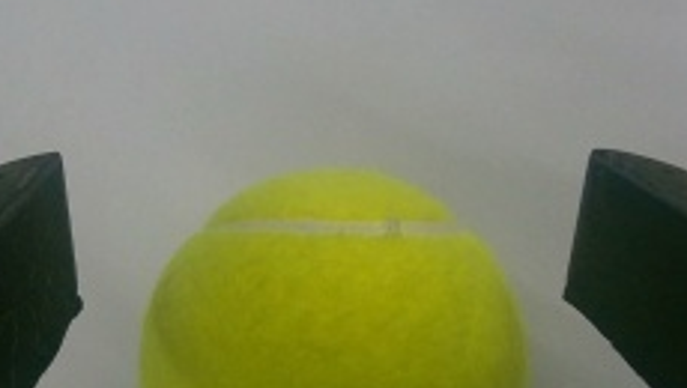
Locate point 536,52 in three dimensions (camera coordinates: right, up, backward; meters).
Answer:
(0.048, 0.036, -0.169)

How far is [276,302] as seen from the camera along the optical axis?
0.091m

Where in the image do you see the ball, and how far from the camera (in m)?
(333, 362), 0.088 m

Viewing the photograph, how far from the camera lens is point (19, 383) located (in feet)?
0.256

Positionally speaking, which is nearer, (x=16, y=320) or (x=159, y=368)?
(x=16, y=320)

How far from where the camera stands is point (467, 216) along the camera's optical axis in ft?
0.518

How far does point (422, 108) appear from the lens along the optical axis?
16.8 cm

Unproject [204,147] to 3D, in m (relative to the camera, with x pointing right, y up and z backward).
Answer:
(-0.037, 0.012, -0.171)

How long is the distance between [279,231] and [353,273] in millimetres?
13

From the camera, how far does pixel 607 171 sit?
97mm

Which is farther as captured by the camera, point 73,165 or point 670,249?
point 73,165

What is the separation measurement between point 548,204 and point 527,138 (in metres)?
0.017

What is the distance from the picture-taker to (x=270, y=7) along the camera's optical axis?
0.599 feet

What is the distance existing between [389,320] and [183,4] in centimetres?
13.3

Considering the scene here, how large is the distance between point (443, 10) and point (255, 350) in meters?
0.118

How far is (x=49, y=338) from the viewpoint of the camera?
0.284 ft

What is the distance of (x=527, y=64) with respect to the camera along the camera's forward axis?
6.62 inches

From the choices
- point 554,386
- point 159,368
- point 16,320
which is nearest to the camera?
point 16,320
